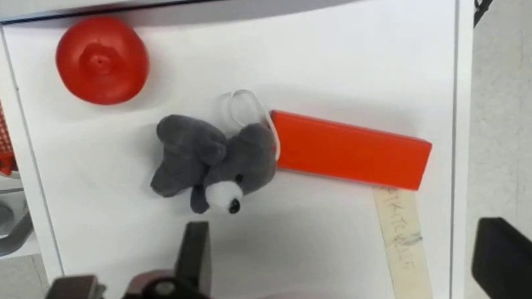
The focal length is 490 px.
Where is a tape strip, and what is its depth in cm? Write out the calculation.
Position in the image: (403, 252)
Edges: (386, 259), (425, 252)
Size in pixels = √((425 - 386)² + (259 - 252)²) = 40 px
Physical size ≈ 2.5 cm
Depth = focal length × physical size / size in pixels = 490 × 2.5 / 40 = 30.6 cm
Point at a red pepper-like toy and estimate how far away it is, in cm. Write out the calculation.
Position in the image: (101, 61)
Edges: (63, 81), (143, 41)
Size in pixels = √((143 - 63)² + (81 - 41)²) = 89 px
Physical size ≈ 3.9 cm
Depth = focal length × physical size / size in pixels = 490 × 3.9 / 89 = 21.5 cm
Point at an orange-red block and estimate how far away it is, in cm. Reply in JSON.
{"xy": [350, 149], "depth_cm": 26.6}
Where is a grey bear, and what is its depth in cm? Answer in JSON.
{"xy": [188, 152], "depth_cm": 24.0}
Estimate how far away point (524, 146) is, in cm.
118.7
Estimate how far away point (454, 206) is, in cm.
29.8
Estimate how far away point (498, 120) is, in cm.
115.7
